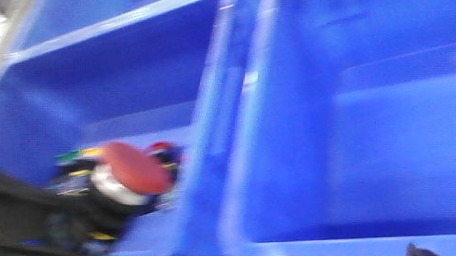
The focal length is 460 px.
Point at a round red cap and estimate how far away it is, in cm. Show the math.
Position in the image: (140, 172)
Endpoints: (102, 152), (168, 188)
Apparent size = sqrt((168 - 102)**2 + (188 - 152)**2) = 75 px
True size ~ 3.6 cm
Distance from the camera = focal length * true size / apparent size = 460 * 3.6 / 75 = 22.1 cm
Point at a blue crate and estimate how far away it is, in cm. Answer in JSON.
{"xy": [409, 108], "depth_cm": 51.2}
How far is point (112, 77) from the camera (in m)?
0.674
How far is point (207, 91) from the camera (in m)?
0.427
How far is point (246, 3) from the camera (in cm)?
51.8
